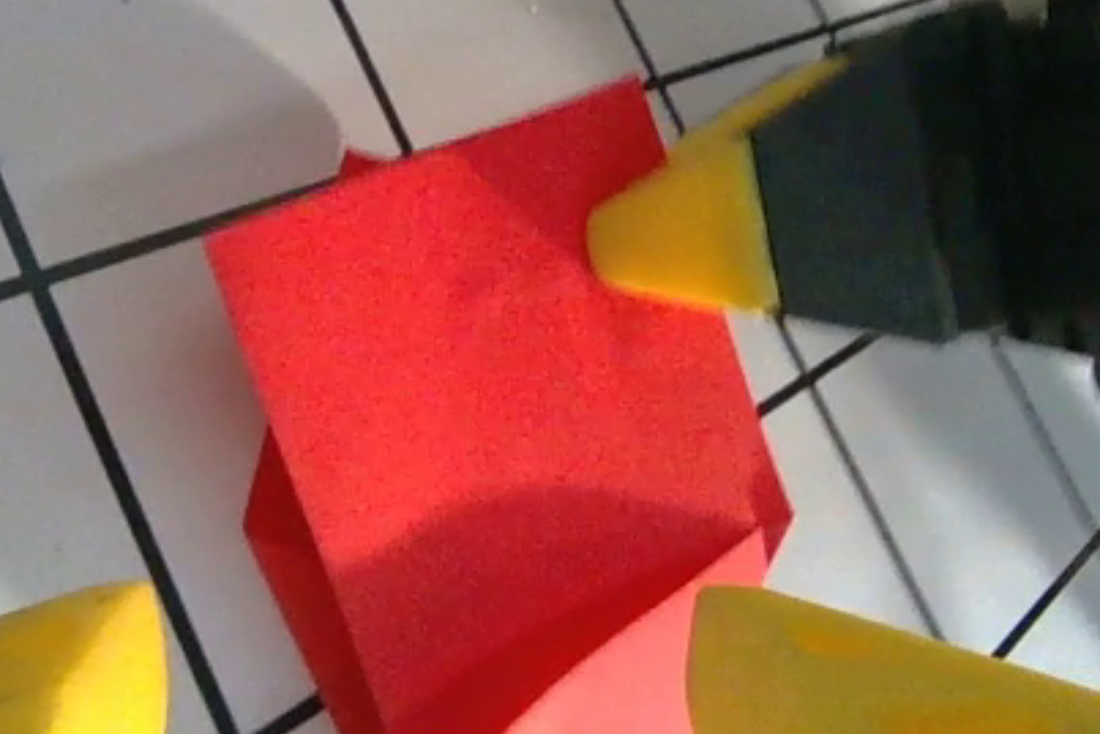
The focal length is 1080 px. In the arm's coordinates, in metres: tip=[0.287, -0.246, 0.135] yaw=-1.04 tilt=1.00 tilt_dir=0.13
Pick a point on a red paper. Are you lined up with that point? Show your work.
Red paper: pixel (517, 457)
Where the gripper would land if lowered vertically: (51, 686)
Error right in the picture ~ 0.074 m
Error up in the picture ~ 0.043 m
Picture right, in the arm's axes = (cos(yaw), sin(yaw)) = (cos(-1.04), sin(-1.04)) = (0.506, -0.862)
Picture up, in the arm's axes = (-sin(yaw), cos(yaw)) = (0.862, 0.506)
Move = error right * picture right + error up * picture up = 0.074 * (0.506, -0.862) + 0.043 * (0.862, 0.506) = (0.075, -0.042) m
New position = tip + move = (0.287, -0.246) + (0.075, -0.042) = (0.362, -0.288) m
Length of the move = sqrt(0.075**2 + (-0.042)**2) = 0.086 m
Lined up (within 0.02 m)? 0.086 >= 0.02, so no
